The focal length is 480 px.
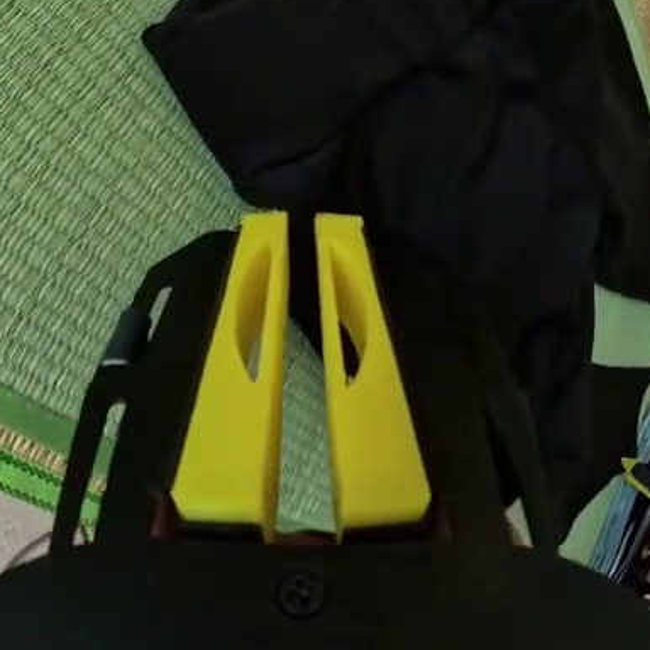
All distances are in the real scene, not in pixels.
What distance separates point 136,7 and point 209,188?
3.67 inches

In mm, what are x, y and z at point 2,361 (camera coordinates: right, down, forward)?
(-133, 20, 171)

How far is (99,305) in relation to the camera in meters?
0.20

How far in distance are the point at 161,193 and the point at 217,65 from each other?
0.214 ft

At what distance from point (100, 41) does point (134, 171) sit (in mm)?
60

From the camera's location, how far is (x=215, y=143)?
20.9 cm

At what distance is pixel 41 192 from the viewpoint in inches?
6.59

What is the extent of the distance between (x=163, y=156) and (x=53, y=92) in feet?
0.19

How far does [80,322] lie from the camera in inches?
7.56

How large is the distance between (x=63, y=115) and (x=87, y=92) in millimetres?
15

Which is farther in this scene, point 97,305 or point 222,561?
point 97,305

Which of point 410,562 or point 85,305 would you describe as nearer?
point 410,562

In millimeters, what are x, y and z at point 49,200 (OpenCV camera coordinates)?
(-113, -48, 170)

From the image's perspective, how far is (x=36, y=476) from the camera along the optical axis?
0.623 feet

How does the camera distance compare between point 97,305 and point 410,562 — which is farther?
point 97,305

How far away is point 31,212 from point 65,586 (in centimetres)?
16.3

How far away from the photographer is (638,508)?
1.03 metres

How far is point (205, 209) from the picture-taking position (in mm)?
221

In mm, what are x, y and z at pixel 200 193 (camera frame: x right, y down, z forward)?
(-60, -62, 217)

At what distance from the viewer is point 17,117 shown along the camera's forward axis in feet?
0.50

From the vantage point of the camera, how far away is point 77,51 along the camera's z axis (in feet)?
0.52
